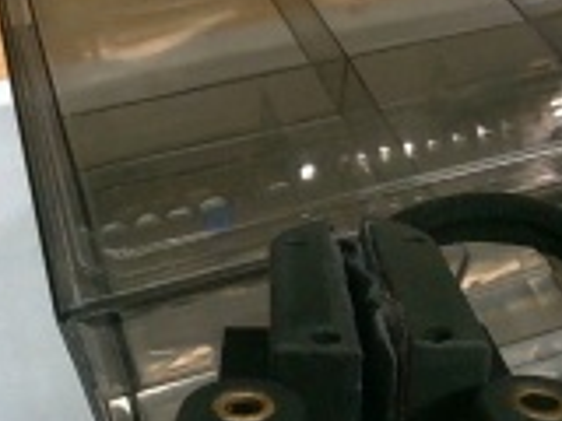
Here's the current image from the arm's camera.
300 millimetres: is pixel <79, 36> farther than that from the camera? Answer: No.
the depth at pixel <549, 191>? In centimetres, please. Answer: 15.3 centimetres.
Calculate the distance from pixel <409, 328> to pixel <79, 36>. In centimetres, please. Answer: 15.5 centimetres.
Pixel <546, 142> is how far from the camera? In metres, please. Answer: 0.160 metres.
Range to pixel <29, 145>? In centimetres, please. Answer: 15.6 centimetres.
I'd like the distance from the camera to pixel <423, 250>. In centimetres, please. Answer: 10.0 centimetres.
